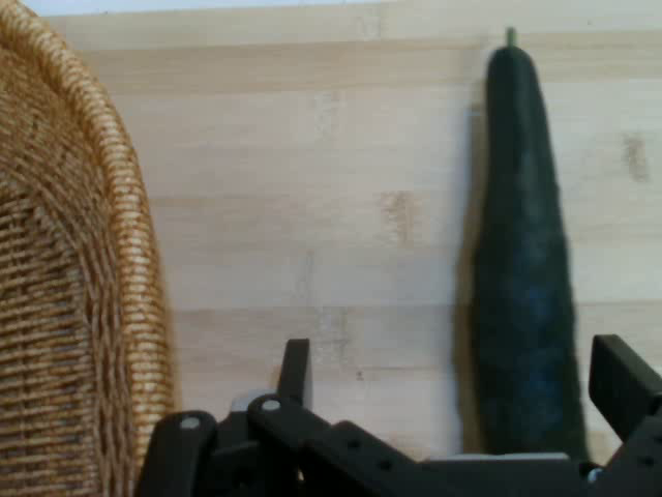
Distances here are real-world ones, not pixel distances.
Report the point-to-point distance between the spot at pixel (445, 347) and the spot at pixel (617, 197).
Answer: About 9.3 cm.
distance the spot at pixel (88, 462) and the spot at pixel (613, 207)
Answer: I'd say 22.0 cm.
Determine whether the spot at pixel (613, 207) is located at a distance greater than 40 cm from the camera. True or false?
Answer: False
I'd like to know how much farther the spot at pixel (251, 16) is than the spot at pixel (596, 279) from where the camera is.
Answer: The spot at pixel (251, 16) is 4.7 cm farther back.
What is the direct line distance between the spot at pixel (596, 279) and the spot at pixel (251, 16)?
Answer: 18.9 cm or so.
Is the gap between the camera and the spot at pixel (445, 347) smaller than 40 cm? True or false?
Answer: True
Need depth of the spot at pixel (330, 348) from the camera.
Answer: About 24.0 cm.
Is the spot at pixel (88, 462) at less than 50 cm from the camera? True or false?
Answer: True
